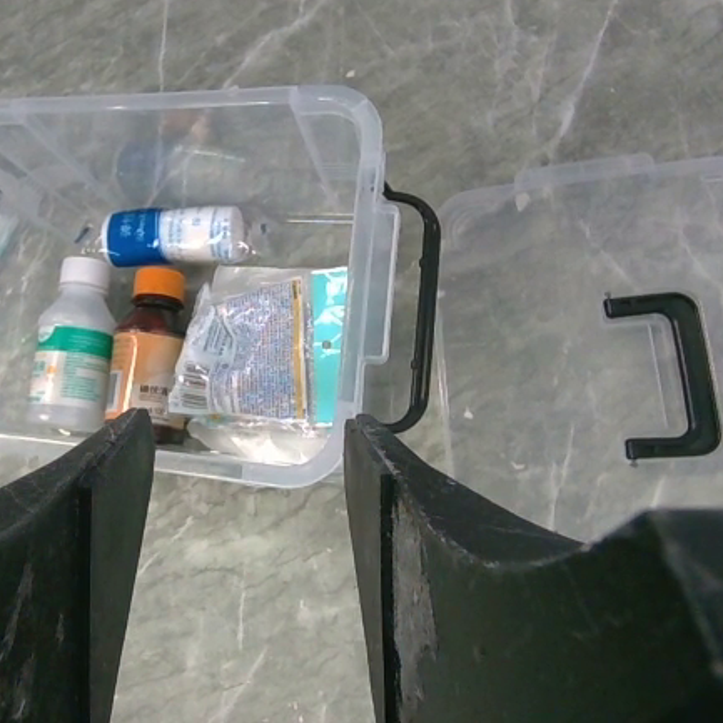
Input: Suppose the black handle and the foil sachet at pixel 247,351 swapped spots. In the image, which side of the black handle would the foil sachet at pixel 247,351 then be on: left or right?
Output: right
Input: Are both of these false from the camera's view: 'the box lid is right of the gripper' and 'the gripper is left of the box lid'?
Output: no
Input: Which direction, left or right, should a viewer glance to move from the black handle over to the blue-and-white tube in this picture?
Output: left
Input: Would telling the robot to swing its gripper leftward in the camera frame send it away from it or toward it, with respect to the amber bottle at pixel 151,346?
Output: toward it
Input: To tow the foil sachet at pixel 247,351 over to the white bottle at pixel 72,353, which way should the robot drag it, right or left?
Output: left
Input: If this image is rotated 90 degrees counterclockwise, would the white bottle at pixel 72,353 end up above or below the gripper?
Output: below
